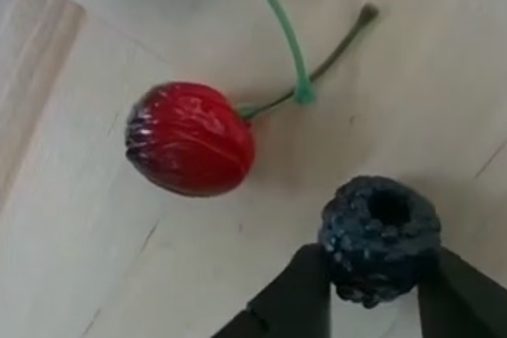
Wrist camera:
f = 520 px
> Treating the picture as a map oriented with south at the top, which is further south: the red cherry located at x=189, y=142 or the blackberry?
The red cherry.
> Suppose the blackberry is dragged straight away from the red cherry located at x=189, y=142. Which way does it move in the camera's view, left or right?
Right.
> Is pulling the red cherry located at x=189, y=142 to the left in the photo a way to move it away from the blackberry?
Yes.
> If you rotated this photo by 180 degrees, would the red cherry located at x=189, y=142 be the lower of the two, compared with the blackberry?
Yes.
